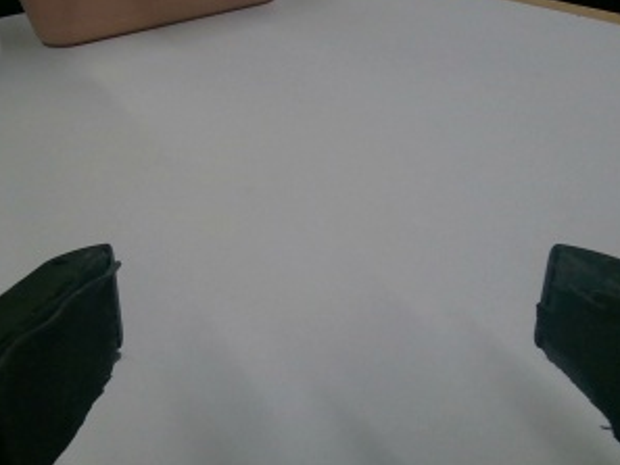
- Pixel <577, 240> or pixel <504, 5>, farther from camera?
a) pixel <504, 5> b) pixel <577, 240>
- a)
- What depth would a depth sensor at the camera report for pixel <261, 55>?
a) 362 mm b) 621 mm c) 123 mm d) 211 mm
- a)
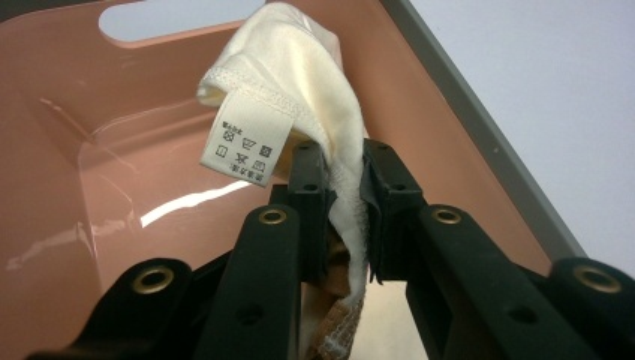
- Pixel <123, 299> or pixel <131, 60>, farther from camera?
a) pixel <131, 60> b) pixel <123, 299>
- a)
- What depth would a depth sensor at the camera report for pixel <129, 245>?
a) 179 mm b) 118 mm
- a)
